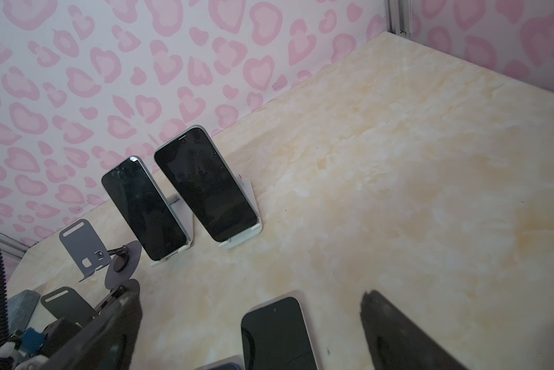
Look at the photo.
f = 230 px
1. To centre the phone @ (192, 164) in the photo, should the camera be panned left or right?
Left.
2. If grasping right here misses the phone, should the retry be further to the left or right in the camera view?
Left.
